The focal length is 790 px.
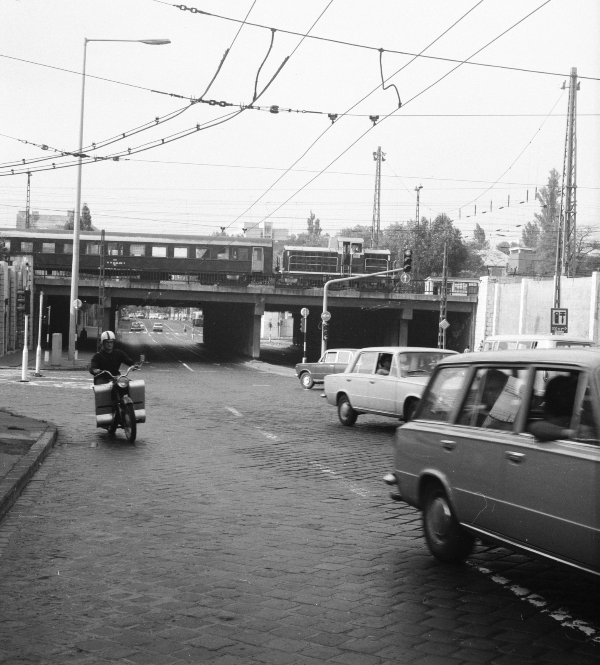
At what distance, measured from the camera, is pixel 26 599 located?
4.86 m

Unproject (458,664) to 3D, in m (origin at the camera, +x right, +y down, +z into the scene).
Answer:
(0.78, 1.64, 3.88)

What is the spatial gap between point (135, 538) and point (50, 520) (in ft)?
3.67

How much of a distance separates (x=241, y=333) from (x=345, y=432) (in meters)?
49.0

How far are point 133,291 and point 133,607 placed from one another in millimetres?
49057

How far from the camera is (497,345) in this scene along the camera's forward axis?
2448 cm

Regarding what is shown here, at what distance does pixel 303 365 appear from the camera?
94.8 ft

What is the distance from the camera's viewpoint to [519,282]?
53.5 m

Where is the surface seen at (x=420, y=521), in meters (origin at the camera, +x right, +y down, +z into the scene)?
(1.14, 1.78, 7.42)

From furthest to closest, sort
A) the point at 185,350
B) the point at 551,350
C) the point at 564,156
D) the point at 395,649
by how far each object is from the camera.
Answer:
1. the point at 185,350
2. the point at 564,156
3. the point at 551,350
4. the point at 395,649

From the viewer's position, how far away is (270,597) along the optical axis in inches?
193

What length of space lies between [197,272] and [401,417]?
4111 cm

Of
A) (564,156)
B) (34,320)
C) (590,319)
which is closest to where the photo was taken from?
(564,156)

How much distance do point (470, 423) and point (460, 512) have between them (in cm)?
63

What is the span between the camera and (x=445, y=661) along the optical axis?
3.92 m

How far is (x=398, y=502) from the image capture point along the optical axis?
8.05 m

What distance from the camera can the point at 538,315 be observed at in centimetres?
4691

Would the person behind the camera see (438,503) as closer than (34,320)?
Yes

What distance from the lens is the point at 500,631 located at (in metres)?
4.37

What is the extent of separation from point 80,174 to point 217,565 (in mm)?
32407

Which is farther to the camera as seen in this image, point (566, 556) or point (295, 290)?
point (295, 290)

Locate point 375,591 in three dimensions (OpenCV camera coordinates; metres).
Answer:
(0.49, 1.67, 5.09)

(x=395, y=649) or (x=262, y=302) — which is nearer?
(x=395, y=649)
